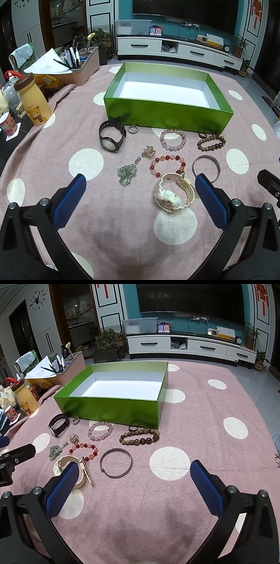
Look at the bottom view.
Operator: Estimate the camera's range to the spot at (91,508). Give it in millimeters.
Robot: 175 millimeters
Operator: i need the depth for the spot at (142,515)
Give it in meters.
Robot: 0.165 meters
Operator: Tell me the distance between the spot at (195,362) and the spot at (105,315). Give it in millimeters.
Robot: 1576 millimeters
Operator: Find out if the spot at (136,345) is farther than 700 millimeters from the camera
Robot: Yep
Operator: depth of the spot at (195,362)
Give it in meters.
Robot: 1.606 meters
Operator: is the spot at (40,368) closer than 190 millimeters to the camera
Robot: Nope
